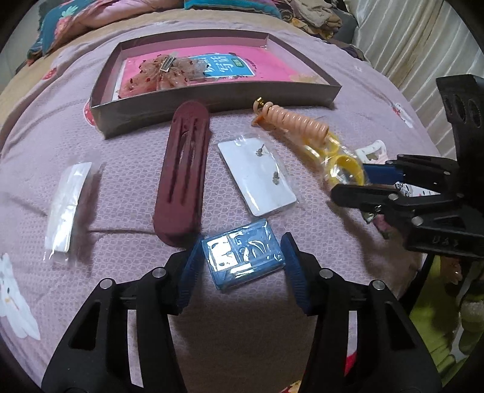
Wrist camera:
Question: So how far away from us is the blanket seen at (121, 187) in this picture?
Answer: 0.118 metres

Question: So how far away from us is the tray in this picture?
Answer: 0.160 metres

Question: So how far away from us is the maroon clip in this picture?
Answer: 0.121 metres

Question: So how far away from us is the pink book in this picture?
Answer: 0.278 metres

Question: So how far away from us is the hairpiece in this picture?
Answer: 0.160 metres

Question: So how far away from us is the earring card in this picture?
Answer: 0.132 metres

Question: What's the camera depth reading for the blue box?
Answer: 0.097 metres

